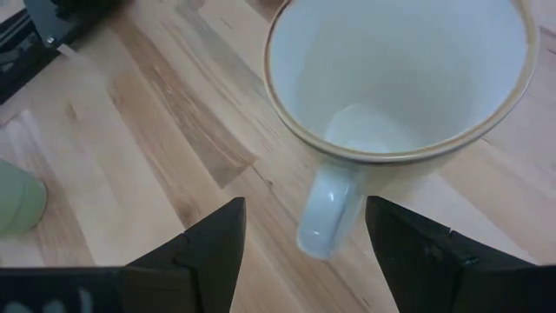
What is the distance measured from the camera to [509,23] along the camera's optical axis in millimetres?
97

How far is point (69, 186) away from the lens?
11.15 inches

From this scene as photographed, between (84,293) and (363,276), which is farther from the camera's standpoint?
(363,276)

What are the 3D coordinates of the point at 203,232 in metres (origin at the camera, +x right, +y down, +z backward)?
(-0.020, 0.020, -0.075)

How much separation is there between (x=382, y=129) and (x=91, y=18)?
35.8 cm

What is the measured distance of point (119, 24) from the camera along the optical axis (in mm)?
336

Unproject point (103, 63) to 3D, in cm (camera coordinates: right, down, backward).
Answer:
(-20.1, -10.9, -32.3)

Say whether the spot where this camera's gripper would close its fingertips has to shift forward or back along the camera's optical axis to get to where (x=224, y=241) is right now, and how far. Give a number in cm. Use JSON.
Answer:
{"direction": "back", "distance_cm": 3.1}

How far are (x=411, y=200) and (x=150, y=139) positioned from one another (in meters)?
0.233

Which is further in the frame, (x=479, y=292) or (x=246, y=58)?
(x=246, y=58)

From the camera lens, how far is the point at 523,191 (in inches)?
7.02

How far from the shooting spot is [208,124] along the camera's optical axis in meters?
0.258

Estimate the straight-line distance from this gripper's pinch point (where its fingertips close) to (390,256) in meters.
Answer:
0.035

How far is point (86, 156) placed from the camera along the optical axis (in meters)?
0.289

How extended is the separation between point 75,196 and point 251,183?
0.611ft

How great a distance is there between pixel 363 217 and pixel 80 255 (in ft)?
0.824

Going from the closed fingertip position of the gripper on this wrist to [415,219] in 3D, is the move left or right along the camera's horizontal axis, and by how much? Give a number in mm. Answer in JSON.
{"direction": "right", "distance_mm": 30}

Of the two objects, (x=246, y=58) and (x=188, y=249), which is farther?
(x=246, y=58)

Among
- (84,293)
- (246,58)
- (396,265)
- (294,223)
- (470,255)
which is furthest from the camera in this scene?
(246,58)

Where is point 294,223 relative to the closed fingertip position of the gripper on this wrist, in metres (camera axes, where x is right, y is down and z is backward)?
(0.001, 0.031, -0.103)

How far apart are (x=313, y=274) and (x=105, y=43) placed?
0.344 metres

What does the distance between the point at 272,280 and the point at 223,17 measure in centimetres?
25.5

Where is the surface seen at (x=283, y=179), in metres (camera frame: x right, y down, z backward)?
(0.004, 0.017, -0.224)

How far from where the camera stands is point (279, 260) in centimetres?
20.7

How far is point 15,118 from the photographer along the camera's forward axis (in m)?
0.338

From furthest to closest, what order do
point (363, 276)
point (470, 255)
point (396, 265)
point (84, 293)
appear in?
point (363, 276) → point (396, 265) → point (470, 255) → point (84, 293)

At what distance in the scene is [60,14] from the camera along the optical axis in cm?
33.5
